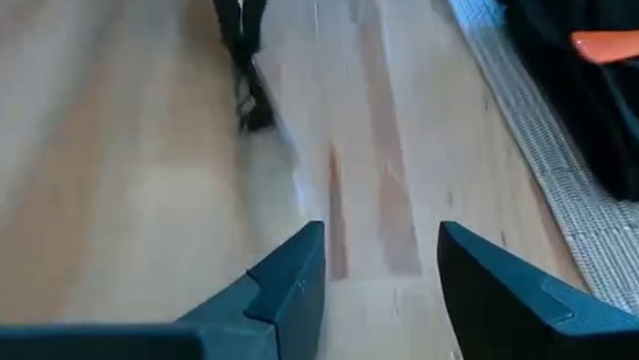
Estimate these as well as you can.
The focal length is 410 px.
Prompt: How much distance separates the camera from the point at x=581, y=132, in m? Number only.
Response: 0.146

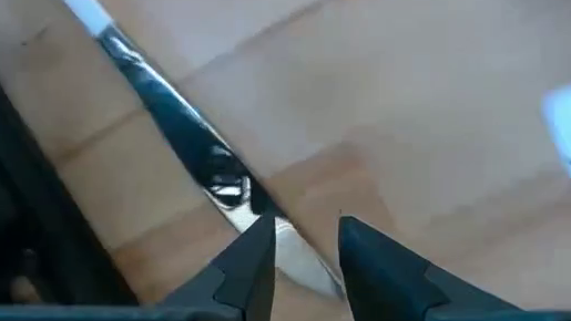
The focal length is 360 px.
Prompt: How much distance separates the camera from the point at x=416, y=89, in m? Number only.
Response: 0.125

